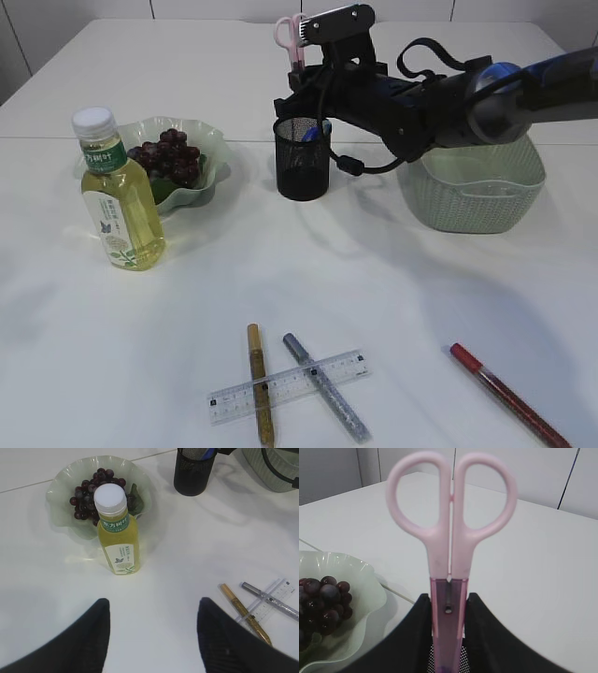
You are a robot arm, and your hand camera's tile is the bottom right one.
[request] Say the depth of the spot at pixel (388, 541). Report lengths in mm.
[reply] Approximately 499 mm.
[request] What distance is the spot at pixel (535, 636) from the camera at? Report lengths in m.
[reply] Approximately 0.317 m.
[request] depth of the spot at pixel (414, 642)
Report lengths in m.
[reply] Approximately 0.076 m.
